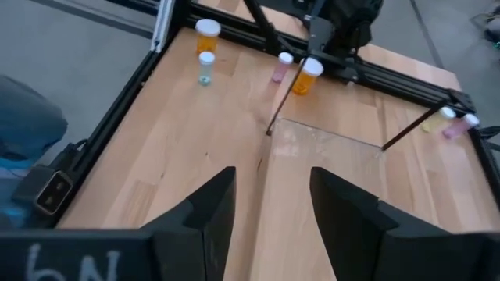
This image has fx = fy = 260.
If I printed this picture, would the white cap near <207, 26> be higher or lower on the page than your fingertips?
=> In the picture, the white cap near <207, 26> appears higher than the fingertips.
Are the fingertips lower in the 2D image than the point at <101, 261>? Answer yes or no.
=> No.
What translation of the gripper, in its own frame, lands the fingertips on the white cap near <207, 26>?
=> Move 0.091 m to the left, 0.087 m up and 0.430 m forward.
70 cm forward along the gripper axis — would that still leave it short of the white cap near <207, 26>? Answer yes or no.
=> No.
